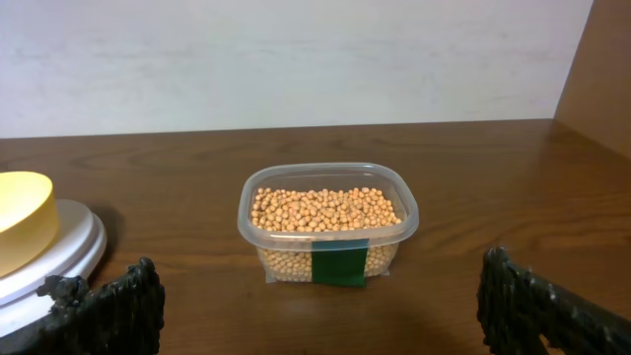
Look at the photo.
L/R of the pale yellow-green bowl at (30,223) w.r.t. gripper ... Left.
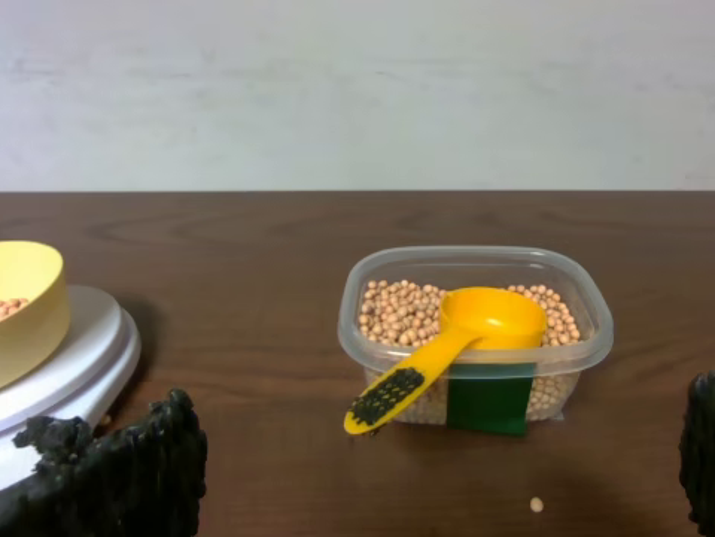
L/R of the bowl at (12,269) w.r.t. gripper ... Left.
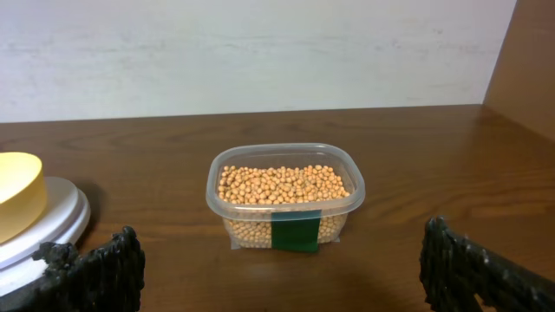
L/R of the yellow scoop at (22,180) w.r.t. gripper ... Left.
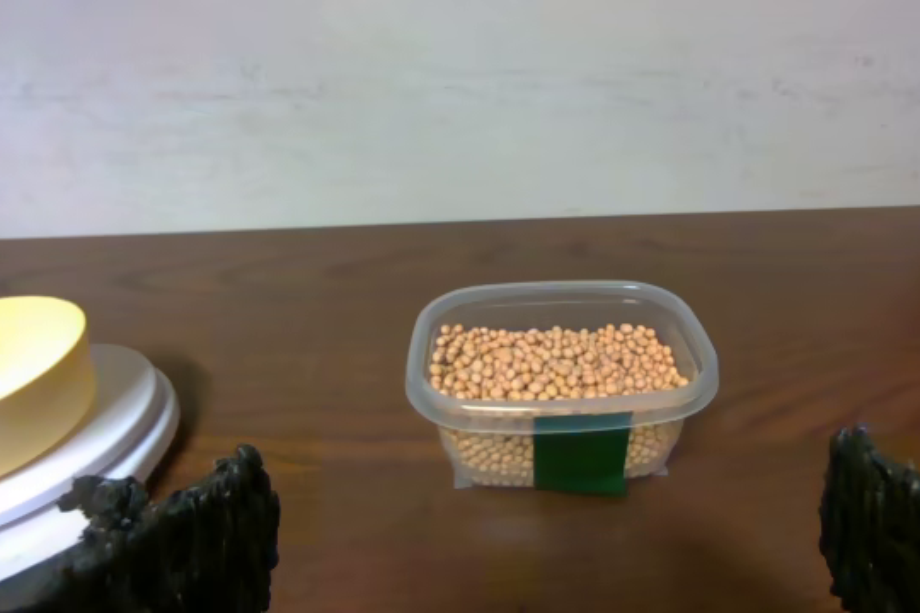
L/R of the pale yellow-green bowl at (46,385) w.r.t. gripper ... Left.
